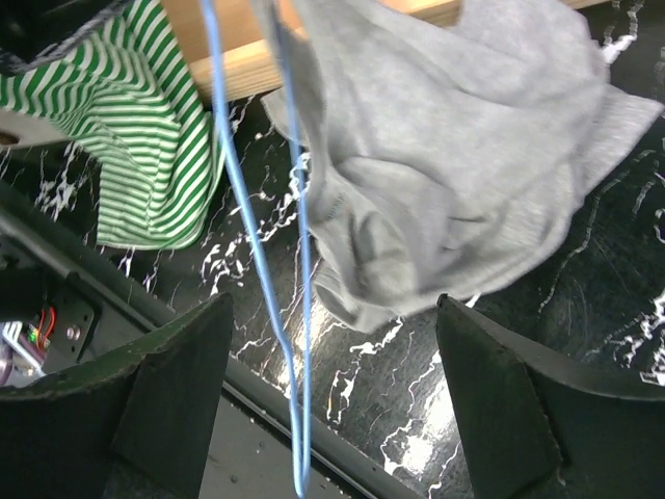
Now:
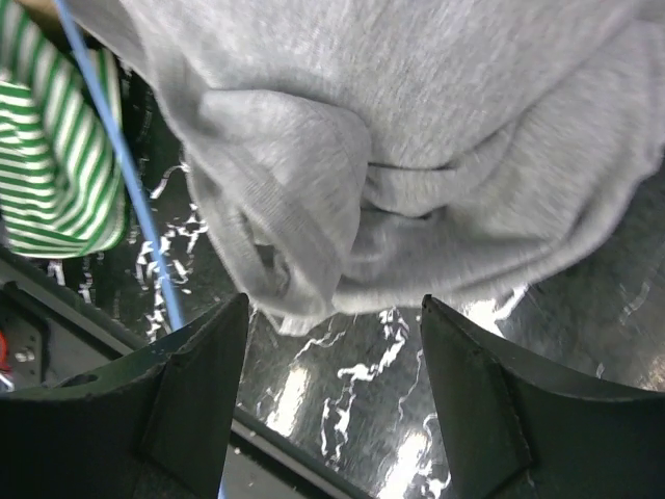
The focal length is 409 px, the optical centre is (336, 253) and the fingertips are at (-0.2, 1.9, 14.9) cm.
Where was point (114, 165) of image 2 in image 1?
[210, 188]
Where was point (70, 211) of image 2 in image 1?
[167, 214]
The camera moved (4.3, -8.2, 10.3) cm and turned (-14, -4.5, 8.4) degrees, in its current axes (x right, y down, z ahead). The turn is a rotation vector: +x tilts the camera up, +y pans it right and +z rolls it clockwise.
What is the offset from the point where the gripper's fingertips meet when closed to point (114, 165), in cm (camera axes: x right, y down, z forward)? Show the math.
Same point in image 1: (210, 188)
Lens distortion: small
With the camera's turn undone = (210, 188) rotated by (14, 4.5, -8.4) degrees = (221, 101)
Parallax in x = 221 - 114 = 107 px
Pixels from centre = 221 - 336 = -115 px
Depth = (focal length × move right - pixels from centre × move ahead) / parallax = (409 × 4.3 - (-115) × 10.3) / 107 = (1758.7 - (-1184.5)) / 107 = 2943.2 / 107 = 27.5 cm
Right of the camera ≈ -15.1 cm
Down from the camera ≈ -6.0 cm
From the fingertips = (right, down, depth) - fingertips = (-15.1, -6.0, 27.5) - (-0.2, 1.9, 14.9) = (-14.9, -7.9, 12.6) cm
Between the fingers? no
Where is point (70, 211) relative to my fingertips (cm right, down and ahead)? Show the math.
Same point in image 1: (167, 214)
Lens distortion: small
With the camera's turn undone = (167, 214) rotated by (14, 4.5, -8.4) degrees = (185, 136)
Parallax in x = 185 - 70 = 115 px
Pixels from centre = 185 - 336 = -151 px
Depth = (focal length × move right - pixels from centre × move ahead) / parallax = (409 × 4.3 - (-151) × 10.3) / 115 = (1758.7 - (-1555.3)) / 115 = 3314 / 115 = 28.8 cm
Right of the camera ≈ -19.0 cm
Down from the camera ≈ -3.0 cm
From the fingertips = (right, down, depth) - fingertips = (-19.0, -3.0, 28.8) - (-0.2, 1.9, 14.9) = (-18.8, -4.9, 13.9) cm
Between the fingers? no
